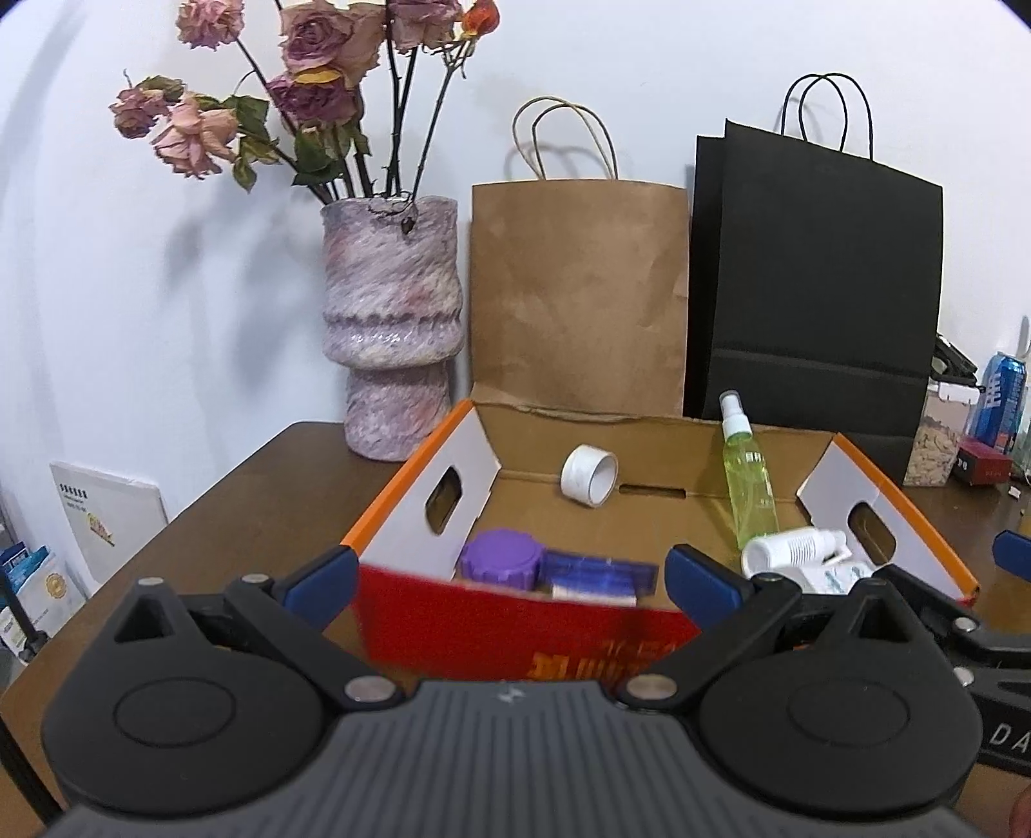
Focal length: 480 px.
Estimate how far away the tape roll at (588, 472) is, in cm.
36.9
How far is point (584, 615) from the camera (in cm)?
18.0
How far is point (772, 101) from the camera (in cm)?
36.9
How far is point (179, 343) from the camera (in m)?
0.56
